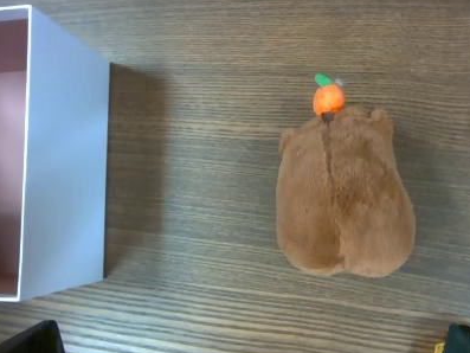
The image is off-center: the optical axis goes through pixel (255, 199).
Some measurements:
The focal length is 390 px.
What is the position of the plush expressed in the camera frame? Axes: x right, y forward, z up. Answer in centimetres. 4.7, 20.6, 0.0
